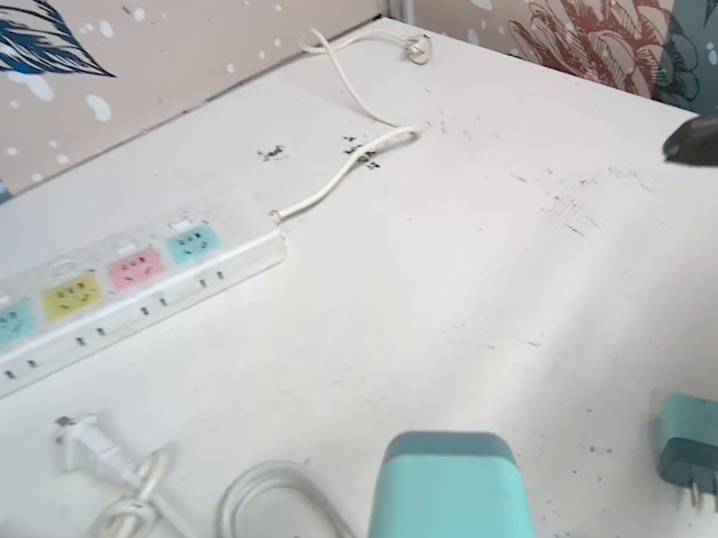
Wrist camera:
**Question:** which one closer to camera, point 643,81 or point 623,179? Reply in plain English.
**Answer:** Closer: point 623,179

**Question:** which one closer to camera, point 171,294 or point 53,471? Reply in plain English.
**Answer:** Closer: point 53,471

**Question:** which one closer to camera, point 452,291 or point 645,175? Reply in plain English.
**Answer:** Closer: point 452,291

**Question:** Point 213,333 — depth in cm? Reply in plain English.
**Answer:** Looks like 41.1 cm.

